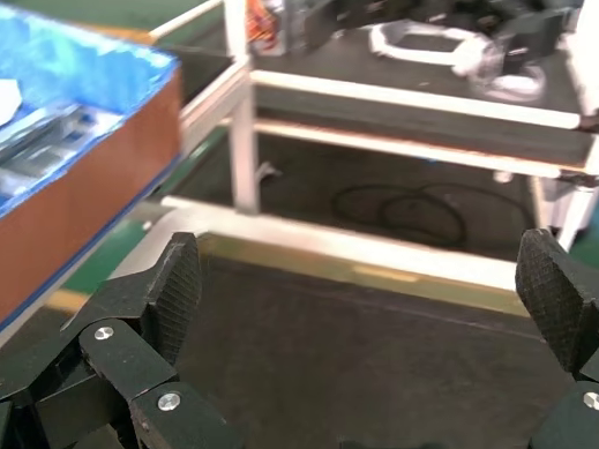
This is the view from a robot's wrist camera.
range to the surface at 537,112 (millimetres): 921
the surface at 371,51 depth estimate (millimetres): 1204
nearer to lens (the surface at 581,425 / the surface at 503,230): surface at 581,425
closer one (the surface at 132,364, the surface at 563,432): surface at 563,432
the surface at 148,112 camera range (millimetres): 342
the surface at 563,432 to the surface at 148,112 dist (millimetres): 322
